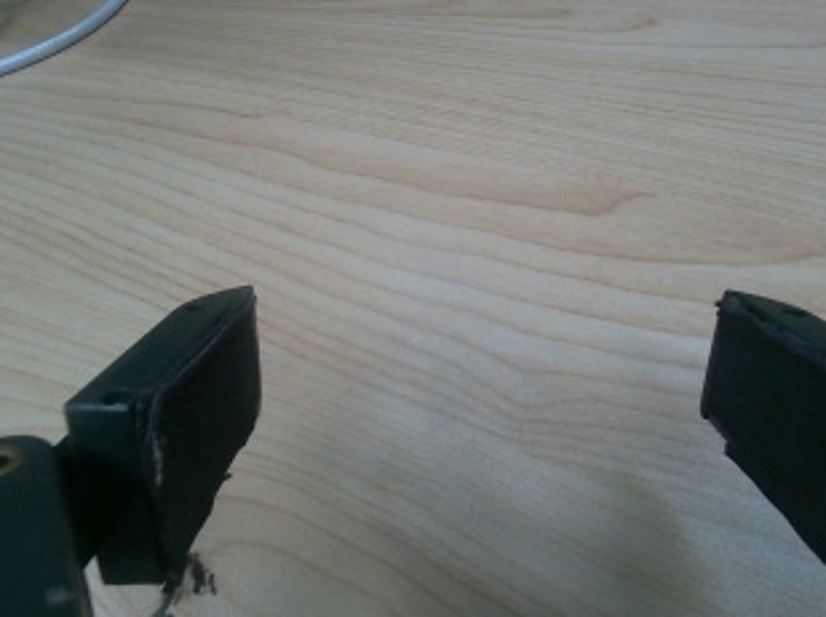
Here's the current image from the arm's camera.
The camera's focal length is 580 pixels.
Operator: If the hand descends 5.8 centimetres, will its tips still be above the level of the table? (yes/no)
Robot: No.
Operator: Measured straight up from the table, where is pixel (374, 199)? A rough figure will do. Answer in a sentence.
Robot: Measured up from the table, pixel (374, 199) is at 0 centimetres.
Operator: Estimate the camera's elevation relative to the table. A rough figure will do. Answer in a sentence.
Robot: The lens's height over the table is 12 centimetres.
